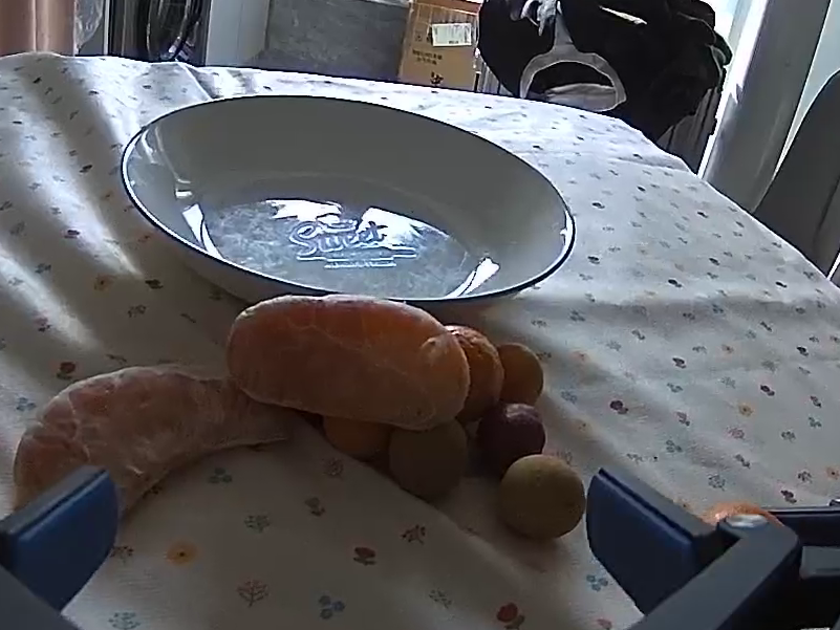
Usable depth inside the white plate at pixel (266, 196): 32 millimeters
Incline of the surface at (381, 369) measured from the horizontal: 56 degrees
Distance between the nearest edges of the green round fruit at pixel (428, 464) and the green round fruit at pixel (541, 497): 13 millimeters
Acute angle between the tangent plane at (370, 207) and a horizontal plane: 4 degrees
